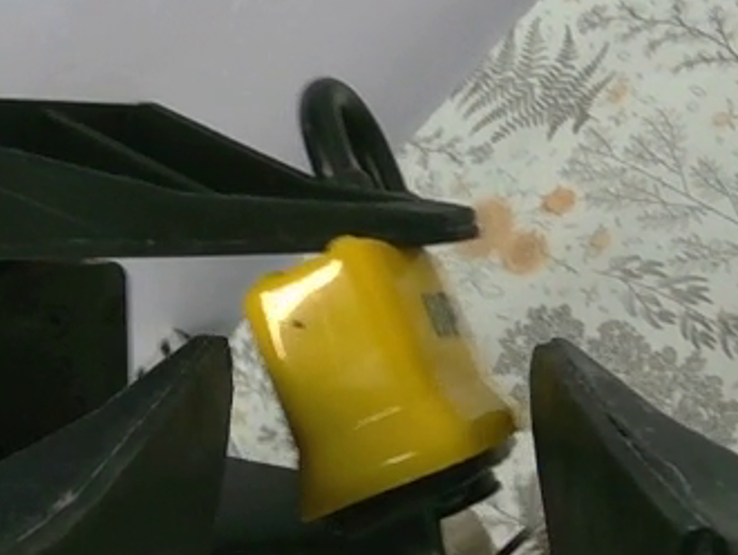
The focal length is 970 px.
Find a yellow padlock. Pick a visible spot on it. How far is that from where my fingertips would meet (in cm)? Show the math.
Where the fingertips would meet: at (379, 361), depth ≈ 14.9 cm
Yellow padlock: at (399, 410), depth ≈ 12.9 cm
Forward = object depth - fingertip depth = 12.9 - 14.9 = -2.0 cm
Right of the fingertips ≈ 0.3 cm
Down from the fingertips ≈ 0.4 cm
Total distance = √(forward² + right² + down²) = √((-2.0)² + 0.3² + 0.4²) = 2.1 cm
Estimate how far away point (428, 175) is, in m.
0.687
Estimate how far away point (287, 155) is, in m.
0.747
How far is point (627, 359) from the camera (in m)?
0.519
